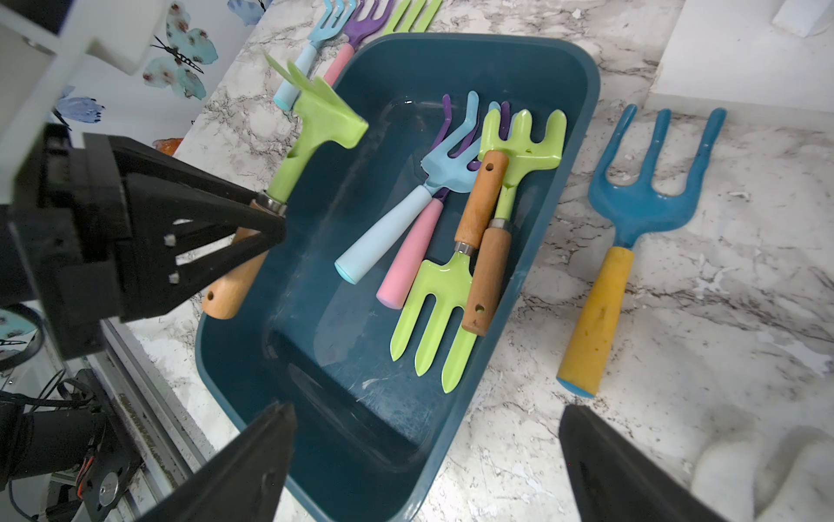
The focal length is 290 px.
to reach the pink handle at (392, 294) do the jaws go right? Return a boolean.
False
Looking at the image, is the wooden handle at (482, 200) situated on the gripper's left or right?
Right, as far as I can tell.
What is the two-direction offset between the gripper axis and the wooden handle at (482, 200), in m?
The gripper should go 0.049m right and 0.022m up.
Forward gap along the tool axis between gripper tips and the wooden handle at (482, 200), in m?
The wooden handle at (482, 200): 0.168m.
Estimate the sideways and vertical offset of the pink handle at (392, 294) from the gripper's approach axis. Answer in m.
Move the gripper 0.024m left and 0.048m down.
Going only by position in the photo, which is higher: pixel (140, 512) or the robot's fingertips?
The robot's fingertips are higher in the photo.
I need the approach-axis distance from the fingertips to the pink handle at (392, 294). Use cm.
14.6cm more.
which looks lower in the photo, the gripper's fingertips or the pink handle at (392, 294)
The gripper's fingertips are lower in the photo.
